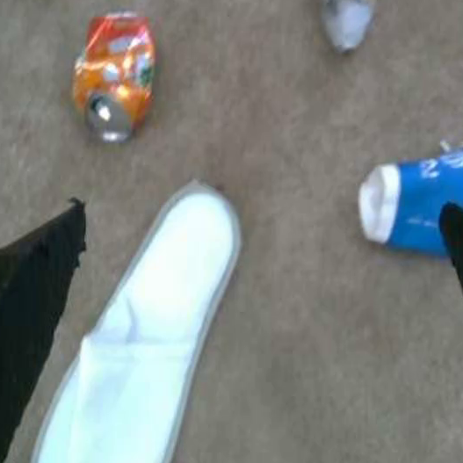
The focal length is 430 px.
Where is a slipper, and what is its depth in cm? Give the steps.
Pixel: (111, 428)
Endpoints: (80, 344), (191, 380)
Size in the image = sqrt((191 - 80)**2 + (380 - 344)**2) = 117 px
Actual size ~ 9.9 cm
Distance = focal length * actual size / size in the image = 430 * 9.9 / 117 = 36.4 cm
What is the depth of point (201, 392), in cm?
38.8
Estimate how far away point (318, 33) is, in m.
0.515
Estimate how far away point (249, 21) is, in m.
0.522
